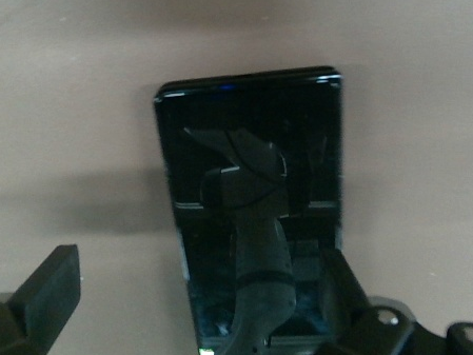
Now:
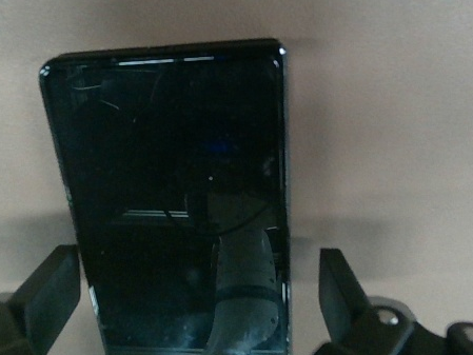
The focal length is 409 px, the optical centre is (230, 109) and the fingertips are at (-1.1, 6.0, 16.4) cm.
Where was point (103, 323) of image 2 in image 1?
[193, 293]
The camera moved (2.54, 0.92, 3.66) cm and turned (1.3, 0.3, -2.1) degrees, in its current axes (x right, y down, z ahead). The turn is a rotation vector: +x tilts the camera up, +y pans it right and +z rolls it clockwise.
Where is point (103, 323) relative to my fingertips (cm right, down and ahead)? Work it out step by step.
Match in image 1: (193, 293)
Lens distortion: small
Without the rotation = (193, 293) rotated by (-1.3, -0.3, 2.1) degrees = (183, 303)
Parallax in x = 183 - 103 = 80 px
Pixels from centre = 183 - 230 = -47 px
Depth = (focal length × move right - pixels from centre × move ahead) / parallax = (409 × 2.54 - (-47) × 3.66) / 80 = (1038.86 - (-172.02)) / 80 = 1210.88 / 80 = 15.1 cm
Right of the camera = (x - centre x) × depth / focal length = (103 - 230) × 15.1 / 409 = -4.7 cm
Down from the camera = (y - centre y) × depth / focal length = (323 - 109) × 15.1 / 409 = 7.9 cm
Offset = (right, down, depth) - fingertips = (-4.7, 7.9, 15.1) - (-1.1, 6.0, 16.4) = (-3.6, 1.9, -1.3) cm
If I closed now, would that point be between the fingertips? no
